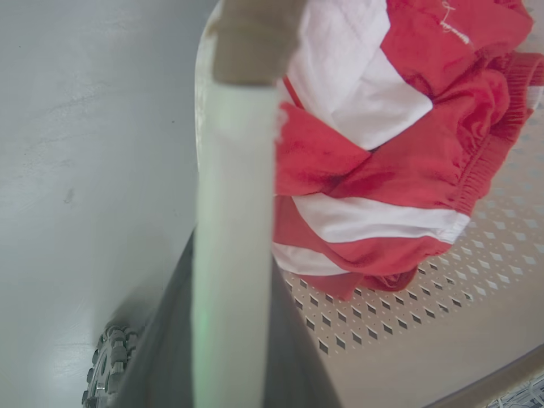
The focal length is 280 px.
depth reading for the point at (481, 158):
210 mm
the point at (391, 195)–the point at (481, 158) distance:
79 mm
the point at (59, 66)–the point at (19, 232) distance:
193 mm
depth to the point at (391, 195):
187 mm
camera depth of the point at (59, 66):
218 mm
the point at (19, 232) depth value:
275 mm
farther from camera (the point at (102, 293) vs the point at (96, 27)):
the point at (102, 293)
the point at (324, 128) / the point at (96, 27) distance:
214 mm
